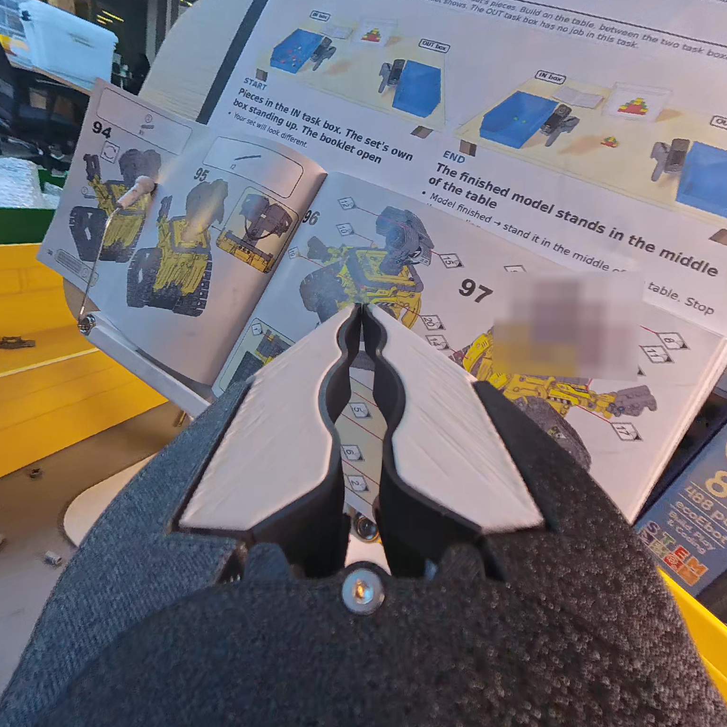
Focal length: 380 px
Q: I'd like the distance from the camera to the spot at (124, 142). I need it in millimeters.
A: Roughly 237 mm
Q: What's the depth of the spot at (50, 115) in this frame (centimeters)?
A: Roughly 255.3 cm
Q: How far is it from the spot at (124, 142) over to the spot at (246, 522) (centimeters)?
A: Roughly 27.4 cm
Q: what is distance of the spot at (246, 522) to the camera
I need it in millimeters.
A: Roughly 66 mm
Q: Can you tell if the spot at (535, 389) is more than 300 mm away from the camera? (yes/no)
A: No
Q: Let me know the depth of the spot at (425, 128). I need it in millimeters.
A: Roughly 177 mm
